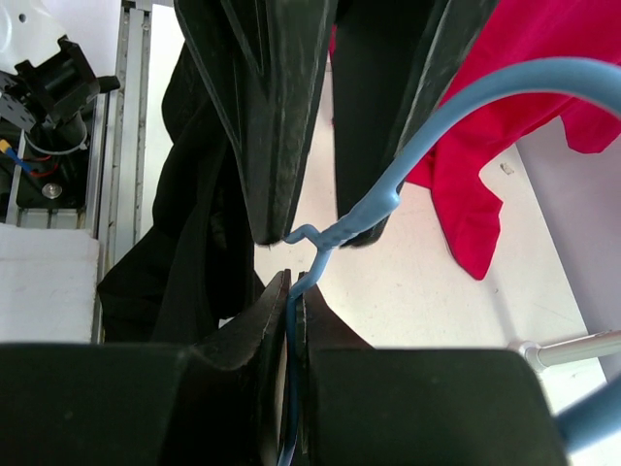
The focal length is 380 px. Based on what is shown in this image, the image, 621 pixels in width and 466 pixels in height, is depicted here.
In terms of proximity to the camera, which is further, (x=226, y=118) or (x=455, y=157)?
(x=455, y=157)

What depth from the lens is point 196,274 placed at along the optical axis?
189 millimetres

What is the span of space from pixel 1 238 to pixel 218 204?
36.8 cm

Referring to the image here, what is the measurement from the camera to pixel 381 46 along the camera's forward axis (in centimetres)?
9.7

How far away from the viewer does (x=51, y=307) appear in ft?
1.32

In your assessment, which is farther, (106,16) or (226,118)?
(106,16)

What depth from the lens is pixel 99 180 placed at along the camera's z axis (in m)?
0.49

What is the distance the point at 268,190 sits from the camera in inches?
3.50

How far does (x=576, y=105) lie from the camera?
57.6cm

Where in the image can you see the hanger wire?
(388,199)

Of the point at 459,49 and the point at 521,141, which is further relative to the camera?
the point at 521,141

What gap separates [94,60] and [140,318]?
385 millimetres

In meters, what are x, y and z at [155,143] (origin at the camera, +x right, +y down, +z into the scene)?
(-0.213, -0.131, 0.520)

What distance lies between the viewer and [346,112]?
0.11 m

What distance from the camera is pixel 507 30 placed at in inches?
17.61

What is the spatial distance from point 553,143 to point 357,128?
75.8 cm

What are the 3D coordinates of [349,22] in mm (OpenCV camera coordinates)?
(12, -65, 114)

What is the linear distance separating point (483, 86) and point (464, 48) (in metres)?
0.02
